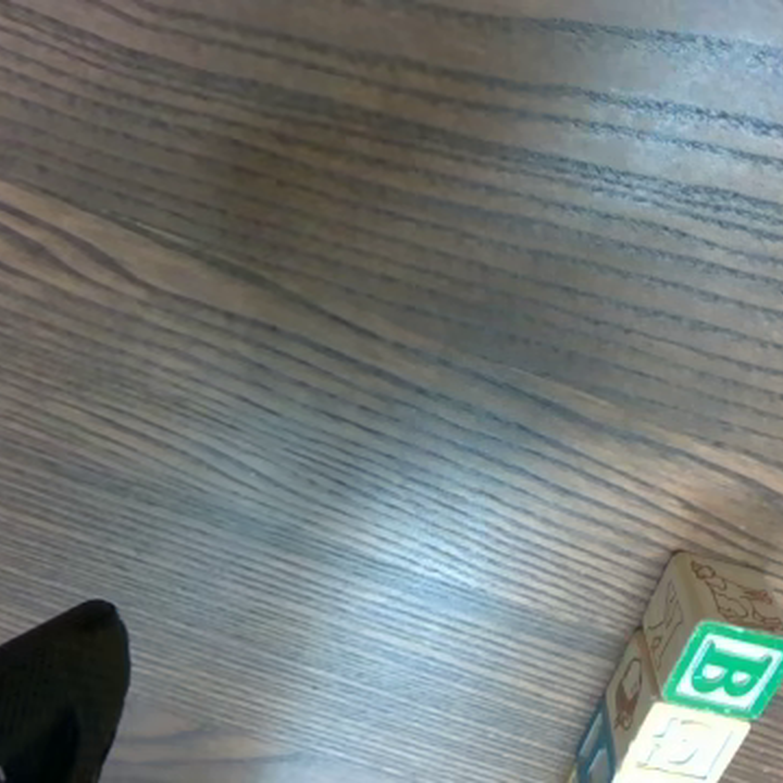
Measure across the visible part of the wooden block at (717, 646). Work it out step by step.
Real size: about 4.3 cm
Edge pixels: (701, 708), (739, 565)
Size in the image = sqrt((739 - 701)^2 + (708 - 565)^2) = 148 px
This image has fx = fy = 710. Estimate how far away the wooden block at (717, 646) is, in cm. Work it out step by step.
Depth = focal length * real size / size in the image = 710 * 4.3 / 148 = 20.6 cm
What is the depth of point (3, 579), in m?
0.220
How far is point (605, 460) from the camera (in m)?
0.199
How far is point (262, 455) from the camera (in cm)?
20.0
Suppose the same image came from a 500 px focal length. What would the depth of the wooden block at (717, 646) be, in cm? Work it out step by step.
Depth = focal length * real size / size in the image = 500 * 4.3 / 148 = 14.5 cm
